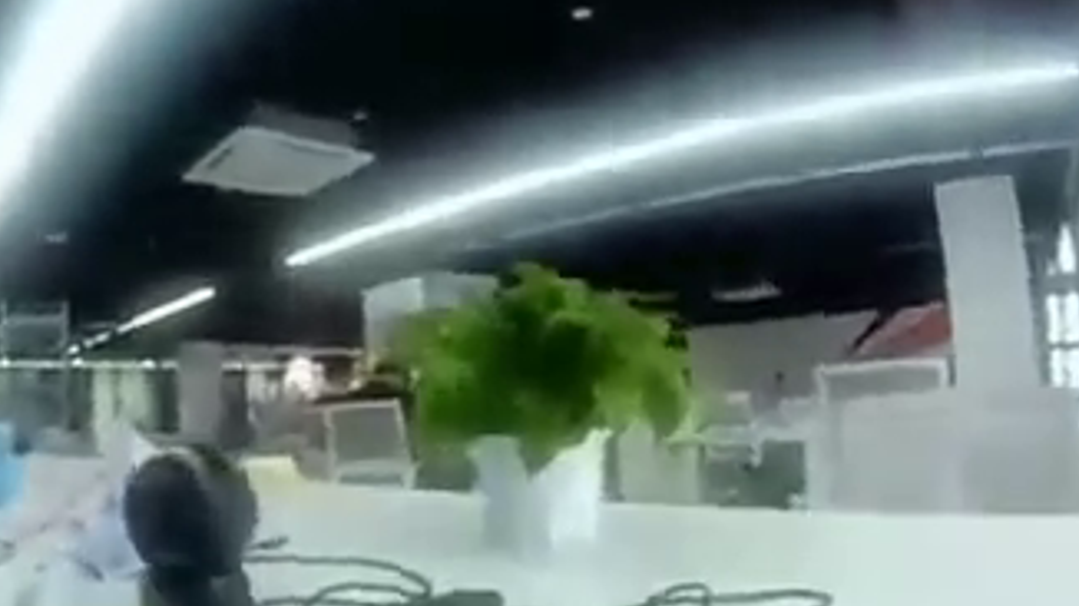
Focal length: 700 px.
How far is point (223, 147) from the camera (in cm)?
352.4
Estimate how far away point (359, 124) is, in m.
3.604
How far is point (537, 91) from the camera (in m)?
3.286
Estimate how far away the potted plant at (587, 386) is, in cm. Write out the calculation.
True span ≈ 25.6 cm
Edges: (461, 446), (677, 345)
Span in pixels = √((677 - 461)² + (446 - 345)²) = 238 px
Distance = focal length · true span / span in pixels = 700 · 25.6 / 238 = 75.3 cm
